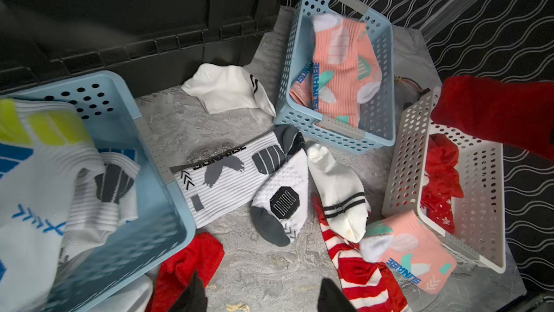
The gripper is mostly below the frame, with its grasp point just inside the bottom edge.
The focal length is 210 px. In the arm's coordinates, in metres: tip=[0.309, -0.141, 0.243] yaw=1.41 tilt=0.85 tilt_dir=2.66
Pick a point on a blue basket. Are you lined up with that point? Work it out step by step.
Blue basket: pixel (152, 237)
Spot straight below the gripper: (211, 262)
Error right in the image: about -0.077 m
Error up in the image: about 0.030 m
Image right, in the arm's axes = (cos(yaw), sin(yaw)) = (cos(1.41), sin(1.41)) = (0.160, 0.987)
Image up, in the arm's axes = (-sin(yaw), cos(yaw)) = (-0.987, 0.160)
Move = error right * image right + error up * image up = -0.077 * (0.160, 0.987) + 0.030 * (-0.987, 0.160) = (-0.042, -0.071) m
Goal = tip + move = (0.309, -0.141) + (-0.042, -0.071) = (0.267, -0.212) m
Distance to move = sqrt((-0.042)^2 + (-0.071)^2) = 0.082 m
Lined up (within 0.02 m)? 0.082 >= 0.02, so no
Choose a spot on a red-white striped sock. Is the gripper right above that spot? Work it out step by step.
Red-white striped sock: pixel (370, 286)
Spot straight below the gripper: (211, 262)
Error right in the image: about 0.259 m
Error up in the image: about -0.039 m
Image right, in the arm's axes = (cos(yaw), sin(yaw)) = (cos(1.41), sin(1.41)) = (0.160, 0.987)
Image up, in the arm's axes = (-sin(yaw), cos(yaw)) = (-0.987, 0.160)
Move = error right * image right + error up * image up = 0.259 * (0.160, 0.987) + (-0.039) * (-0.987, 0.160) = (0.080, 0.249) m
Goal = tip + move = (0.309, -0.141) + (0.080, 0.249) = (0.389, 0.108) m
Distance to move = sqrt(0.080^2 + 0.249^2) = 0.262 m
Lined up (within 0.02 m)? 0.262 >= 0.02, so no
